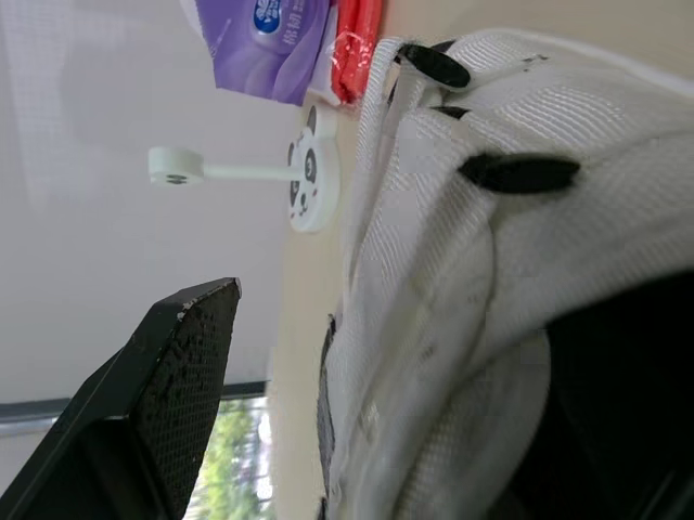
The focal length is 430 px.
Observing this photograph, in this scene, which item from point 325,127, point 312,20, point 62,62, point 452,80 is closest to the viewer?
point 452,80

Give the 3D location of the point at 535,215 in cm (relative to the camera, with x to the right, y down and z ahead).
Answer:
(3.0, -0.7, 6.7)

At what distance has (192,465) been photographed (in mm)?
73

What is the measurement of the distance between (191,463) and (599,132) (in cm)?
8.9

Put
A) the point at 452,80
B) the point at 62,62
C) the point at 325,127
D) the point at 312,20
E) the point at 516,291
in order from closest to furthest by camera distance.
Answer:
the point at 516,291, the point at 452,80, the point at 312,20, the point at 325,127, the point at 62,62

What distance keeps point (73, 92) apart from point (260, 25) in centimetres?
38.0

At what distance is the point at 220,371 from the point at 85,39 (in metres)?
0.564

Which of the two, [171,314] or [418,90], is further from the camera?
[418,90]

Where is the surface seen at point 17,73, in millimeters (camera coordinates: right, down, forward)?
(-377, -216, 483)

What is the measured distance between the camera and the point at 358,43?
0.249 meters

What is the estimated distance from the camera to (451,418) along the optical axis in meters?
0.070

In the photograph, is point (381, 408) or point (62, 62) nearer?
point (381, 408)

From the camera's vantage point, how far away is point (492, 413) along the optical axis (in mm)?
68

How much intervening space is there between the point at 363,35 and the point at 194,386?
9.14 inches

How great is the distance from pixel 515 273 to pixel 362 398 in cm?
3.4

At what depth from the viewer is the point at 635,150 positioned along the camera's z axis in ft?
0.216

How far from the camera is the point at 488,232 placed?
0.221 ft

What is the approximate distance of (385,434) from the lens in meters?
0.070

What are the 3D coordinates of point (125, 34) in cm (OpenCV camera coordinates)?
(-26.4, -27.0, 50.0)

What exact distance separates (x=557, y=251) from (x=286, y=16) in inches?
9.95

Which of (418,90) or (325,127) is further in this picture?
(325,127)

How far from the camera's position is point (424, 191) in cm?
7.1

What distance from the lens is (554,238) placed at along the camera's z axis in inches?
2.58
